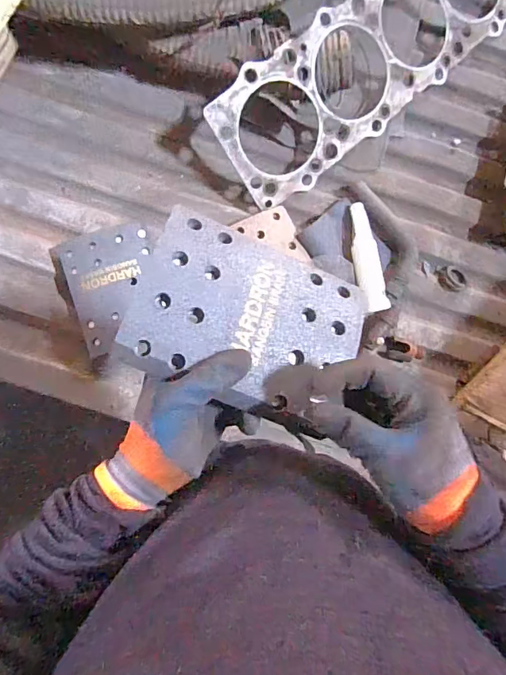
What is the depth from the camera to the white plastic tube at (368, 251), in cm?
82.5
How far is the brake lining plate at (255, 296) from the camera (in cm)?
41.2
